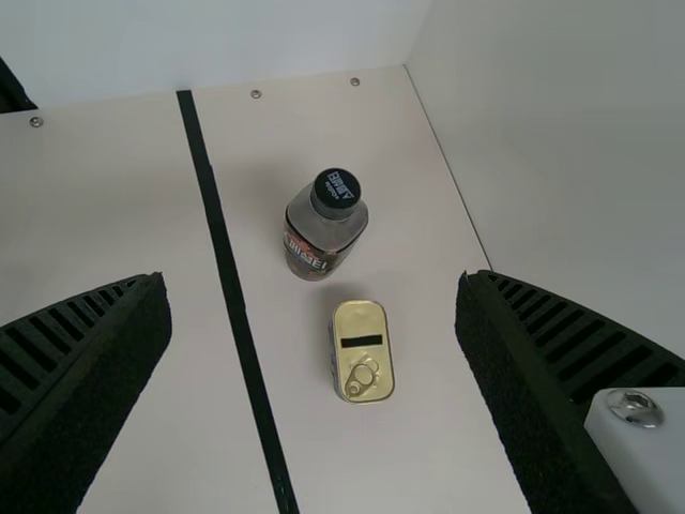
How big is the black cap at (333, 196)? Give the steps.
True span: about 4.1 cm
Endpoints: (324, 215), (346, 171)
Span in the image = sqrt((346 - 324)^2 + (215 - 171)^2) = 49 px
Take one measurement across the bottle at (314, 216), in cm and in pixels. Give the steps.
True span: about 6.7 cm
Endpoints: (293, 198), (351, 247)
Span in the image = sqrt((351 - 293)^2 + (247 - 198)^2) = 76 px
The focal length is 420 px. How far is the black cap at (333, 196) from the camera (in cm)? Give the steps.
Distance from the camera = focal length * true span / span in the image = 420 * 4.1 / 49 = 35.1 cm
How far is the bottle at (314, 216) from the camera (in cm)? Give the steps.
Distance from the camera = focal length * true span / span in the image = 420 * 6.7 / 76 = 37.0 cm
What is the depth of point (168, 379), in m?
0.417
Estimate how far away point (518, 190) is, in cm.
46.2
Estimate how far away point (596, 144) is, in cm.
36.2
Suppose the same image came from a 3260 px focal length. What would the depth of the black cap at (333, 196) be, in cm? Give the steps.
Distance from the camera = focal length * true span / span in the image = 3260 * 4.1 / 49 = 272.8 cm
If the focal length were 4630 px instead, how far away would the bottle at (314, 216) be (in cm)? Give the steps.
Distance from the camera = focal length * true span / span in the image = 4630 * 6.7 / 76 = 408.2 cm
